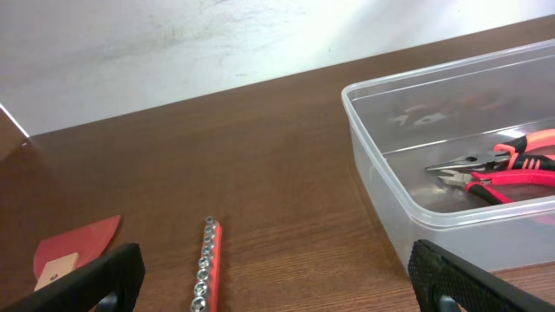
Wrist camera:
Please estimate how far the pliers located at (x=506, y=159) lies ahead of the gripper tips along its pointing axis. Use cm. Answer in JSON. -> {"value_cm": 18.6}
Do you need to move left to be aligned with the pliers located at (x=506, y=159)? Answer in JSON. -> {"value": false}
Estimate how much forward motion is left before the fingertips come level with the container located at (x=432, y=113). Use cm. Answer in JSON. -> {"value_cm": 23.9}
